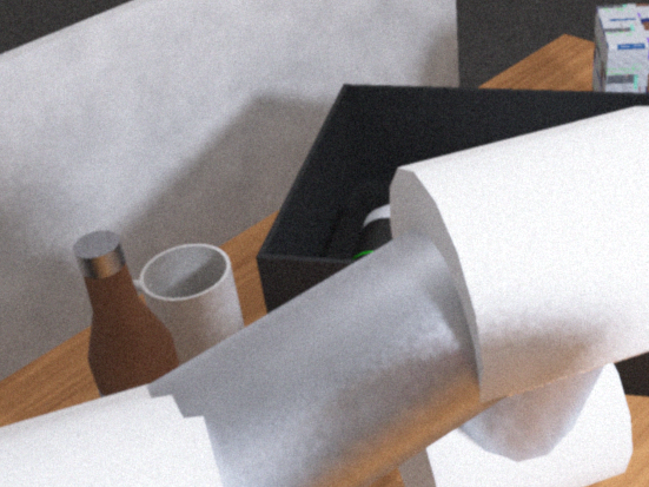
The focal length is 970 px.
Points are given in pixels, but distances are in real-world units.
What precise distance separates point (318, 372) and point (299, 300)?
0.129 ft

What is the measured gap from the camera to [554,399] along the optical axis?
0.426 metres

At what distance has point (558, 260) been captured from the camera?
1.127ft

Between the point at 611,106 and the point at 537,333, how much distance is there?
66.4 cm

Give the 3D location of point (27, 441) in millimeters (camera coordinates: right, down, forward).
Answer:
(-103, 69, 344)

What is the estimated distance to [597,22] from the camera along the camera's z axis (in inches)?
39.43

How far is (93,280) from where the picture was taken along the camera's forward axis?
0.645 meters

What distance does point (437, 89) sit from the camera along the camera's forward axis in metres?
0.993

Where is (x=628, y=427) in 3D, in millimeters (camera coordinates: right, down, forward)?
(159, 96, 497)

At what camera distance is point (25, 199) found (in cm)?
109.0

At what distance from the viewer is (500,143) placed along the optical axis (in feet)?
1.280

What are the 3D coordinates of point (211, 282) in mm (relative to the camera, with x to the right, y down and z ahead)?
(-100, 35, 870)

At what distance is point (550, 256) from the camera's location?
343 mm

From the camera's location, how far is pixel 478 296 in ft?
1.109
